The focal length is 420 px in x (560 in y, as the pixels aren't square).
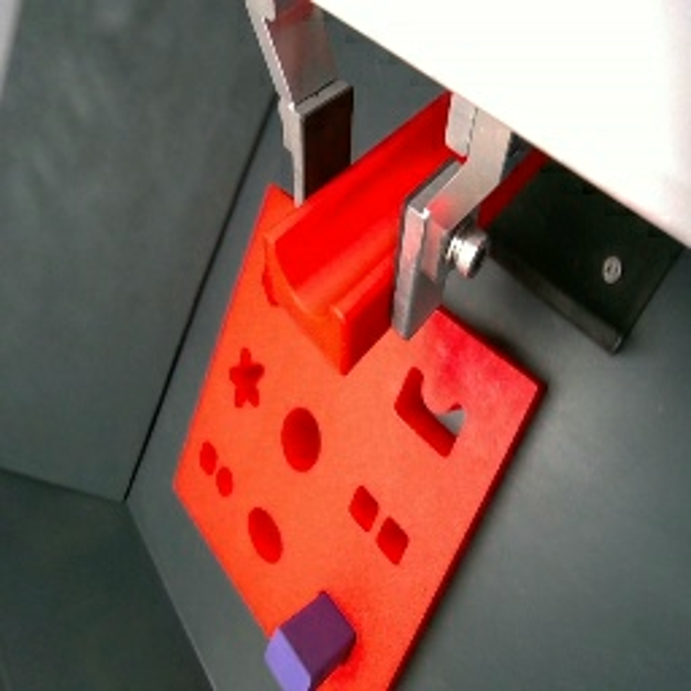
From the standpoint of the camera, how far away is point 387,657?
27.4 cm

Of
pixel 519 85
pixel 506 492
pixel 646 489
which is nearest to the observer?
pixel 519 85

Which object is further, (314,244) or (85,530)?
(85,530)

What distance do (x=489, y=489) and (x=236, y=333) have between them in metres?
0.218

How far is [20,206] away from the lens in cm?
39.6

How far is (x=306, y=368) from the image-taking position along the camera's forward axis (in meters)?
0.316

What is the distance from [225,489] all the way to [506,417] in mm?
240

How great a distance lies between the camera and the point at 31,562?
437 mm

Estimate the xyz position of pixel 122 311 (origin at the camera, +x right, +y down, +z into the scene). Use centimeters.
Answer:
(-22.6, -2.9, 44.3)

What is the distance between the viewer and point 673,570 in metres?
0.235

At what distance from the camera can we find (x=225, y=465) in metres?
0.361

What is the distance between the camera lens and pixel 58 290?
1.396 feet

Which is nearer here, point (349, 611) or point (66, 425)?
point (349, 611)

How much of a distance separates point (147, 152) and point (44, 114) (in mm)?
87

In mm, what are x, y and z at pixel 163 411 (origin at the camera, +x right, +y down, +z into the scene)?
(-201, 55, 486)

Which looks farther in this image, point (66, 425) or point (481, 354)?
point (66, 425)

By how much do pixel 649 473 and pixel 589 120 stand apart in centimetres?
24.3

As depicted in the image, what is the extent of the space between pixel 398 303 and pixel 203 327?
1.170 feet

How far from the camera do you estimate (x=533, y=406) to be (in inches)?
9.75

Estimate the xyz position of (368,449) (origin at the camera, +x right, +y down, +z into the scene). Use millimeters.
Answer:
(21, 51, 286)

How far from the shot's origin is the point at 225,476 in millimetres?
368

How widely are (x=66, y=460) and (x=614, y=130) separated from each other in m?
0.572

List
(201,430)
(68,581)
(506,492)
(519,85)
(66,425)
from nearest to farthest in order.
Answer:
(519,85) → (506,492) → (201,430) → (68,581) → (66,425)
